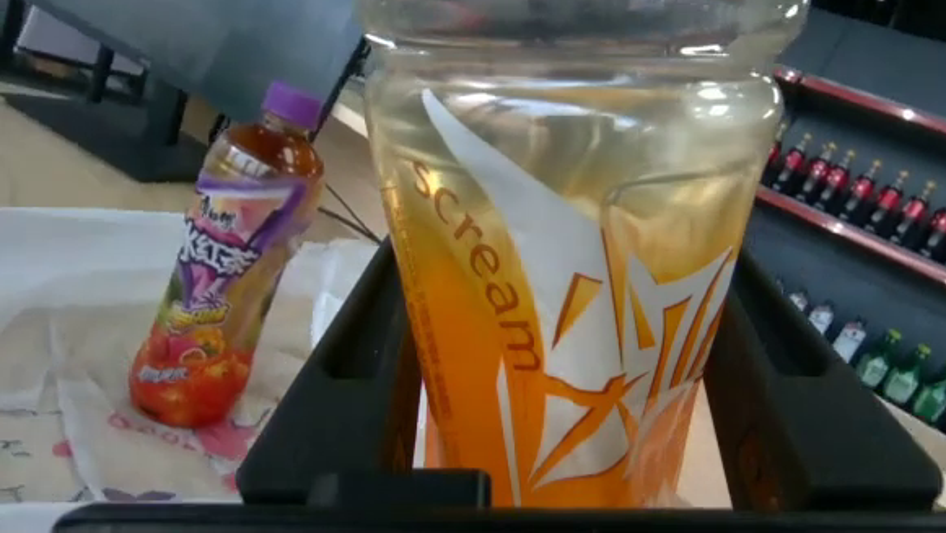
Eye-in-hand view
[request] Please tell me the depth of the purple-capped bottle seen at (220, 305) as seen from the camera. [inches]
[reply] 12.4 inches
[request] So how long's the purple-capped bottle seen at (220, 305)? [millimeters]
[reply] 221 millimeters
